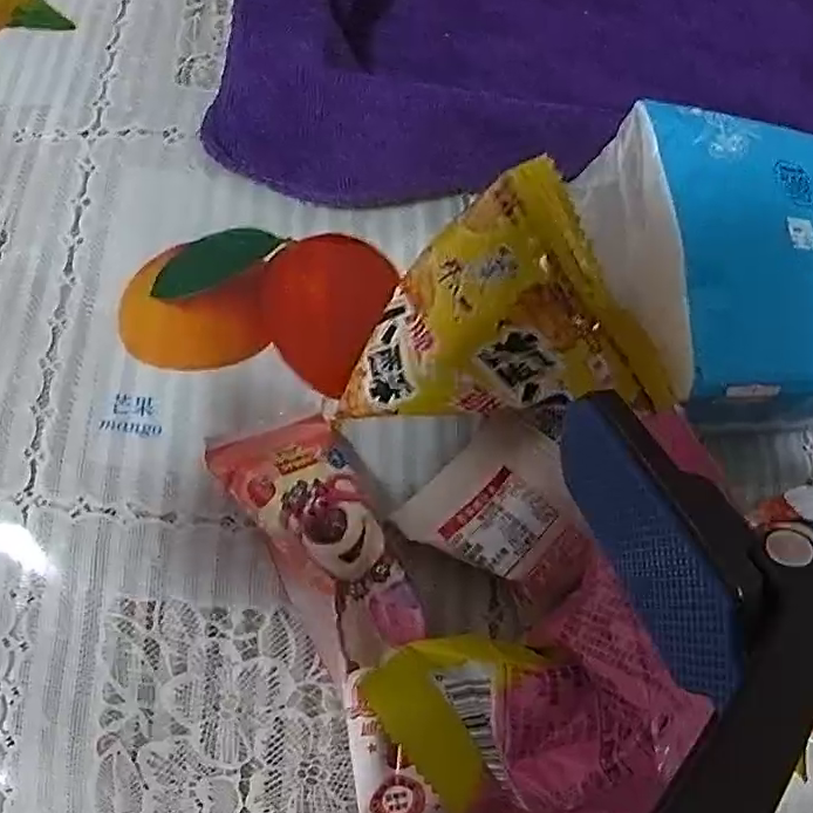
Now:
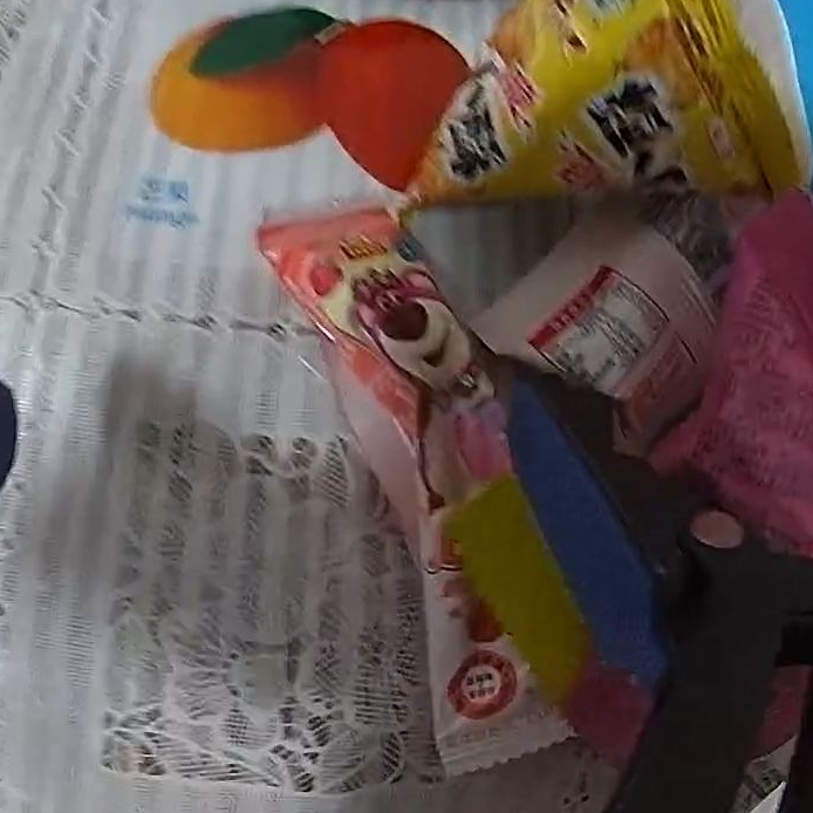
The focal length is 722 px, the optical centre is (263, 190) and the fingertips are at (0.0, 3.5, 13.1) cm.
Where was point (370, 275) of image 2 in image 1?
[300, 487]
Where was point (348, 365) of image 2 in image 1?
[282, 558]
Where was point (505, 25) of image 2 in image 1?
[413, 275]
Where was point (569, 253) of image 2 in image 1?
[476, 455]
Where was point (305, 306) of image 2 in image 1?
[246, 512]
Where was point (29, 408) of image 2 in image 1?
[27, 585]
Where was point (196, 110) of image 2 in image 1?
[157, 332]
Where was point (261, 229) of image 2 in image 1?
[208, 450]
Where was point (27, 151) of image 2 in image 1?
[15, 367]
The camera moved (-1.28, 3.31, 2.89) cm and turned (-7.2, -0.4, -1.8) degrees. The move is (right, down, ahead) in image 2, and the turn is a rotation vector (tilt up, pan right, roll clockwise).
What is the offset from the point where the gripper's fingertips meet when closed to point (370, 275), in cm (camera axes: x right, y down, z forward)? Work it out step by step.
Same point in image 1: (300, 487)
Lens distortion: too large to triangulate
Depth ≈ 13.9 cm
Right of the camera = (x - centre x) · depth / focal length = (370 - 263) · 13.9 / 722 = 2.1 cm
Down from the camera = (y - centre y) · depth / focal length = (275 - 190) · 13.9 / 722 = 1.6 cm
From the fingertips = (right, down, depth) - fingertips = (2.1, 1.6, 13.9) - (0.0, 3.5, 13.1) = (2.1, -1.9, 0.8) cm
Would the fingertips close on that exact spot? maybe
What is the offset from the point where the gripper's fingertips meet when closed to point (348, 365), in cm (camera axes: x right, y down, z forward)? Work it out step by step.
Same point in image 1: (282, 558)
Lens distortion: too large to triangulate
Depth ≈ 13.7 cm
Right of the camera = (x - centre x) · depth / focal length = (348 - 263) · 13.7 / 722 = 1.6 cm
Down from the camera = (y - centre y) · depth / focal length = (365 - 190) · 13.7 / 722 = 3.3 cm
From the fingertips = (right, down, depth) - fingertips = (1.6, 3.3, 13.7) - (0.0, 3.5, 13.1) = (1.6, -0.2, 0.6) cm
Would the fingertips close on that exact spot? maybe
